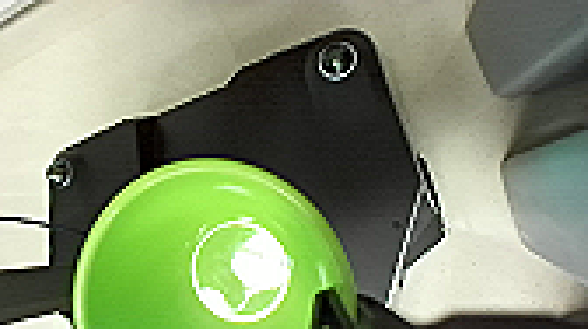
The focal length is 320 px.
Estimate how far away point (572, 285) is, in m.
0.557
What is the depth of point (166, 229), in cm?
17.1
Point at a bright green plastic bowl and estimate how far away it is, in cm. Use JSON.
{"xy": [211, 253], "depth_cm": 17.8}
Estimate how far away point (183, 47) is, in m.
0.871
